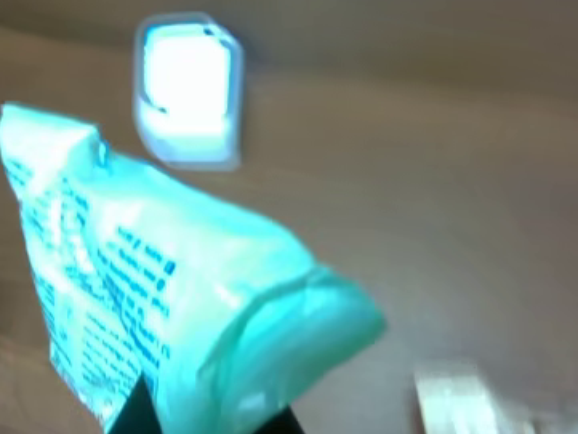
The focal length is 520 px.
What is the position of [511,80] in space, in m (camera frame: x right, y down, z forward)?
(0.220, -0.137, 0.548)

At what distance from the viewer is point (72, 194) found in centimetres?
8.9

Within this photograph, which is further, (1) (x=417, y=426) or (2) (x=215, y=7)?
(2) (x=215, y=7)

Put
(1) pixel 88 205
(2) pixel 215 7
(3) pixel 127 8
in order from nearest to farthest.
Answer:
(1) pixel 88 205, (2) pixel 215 7, (3) pixel 127 8

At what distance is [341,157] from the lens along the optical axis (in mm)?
530

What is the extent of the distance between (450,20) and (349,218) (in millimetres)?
204

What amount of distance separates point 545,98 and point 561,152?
6.0 centimetres

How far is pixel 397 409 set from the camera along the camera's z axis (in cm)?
44.2

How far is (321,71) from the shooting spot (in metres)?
0.572

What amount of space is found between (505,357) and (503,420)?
50 millimetres

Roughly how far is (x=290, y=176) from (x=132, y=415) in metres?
0.465

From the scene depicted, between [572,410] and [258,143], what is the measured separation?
0.352 meters

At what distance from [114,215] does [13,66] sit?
66.0cm

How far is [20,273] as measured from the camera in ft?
1.679

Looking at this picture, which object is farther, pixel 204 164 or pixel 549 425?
pixel 204 164

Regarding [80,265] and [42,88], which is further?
[42,88]

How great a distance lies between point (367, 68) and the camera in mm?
569

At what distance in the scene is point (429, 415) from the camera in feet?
1.402

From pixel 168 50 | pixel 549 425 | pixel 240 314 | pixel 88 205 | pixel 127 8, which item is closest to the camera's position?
pixel 240 314

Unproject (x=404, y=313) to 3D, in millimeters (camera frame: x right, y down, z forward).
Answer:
(97, 82, 470)

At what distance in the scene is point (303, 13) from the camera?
0.524 m

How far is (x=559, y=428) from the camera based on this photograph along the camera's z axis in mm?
425

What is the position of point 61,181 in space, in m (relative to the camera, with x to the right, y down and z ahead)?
(-0.042, -0.006, 0.091)
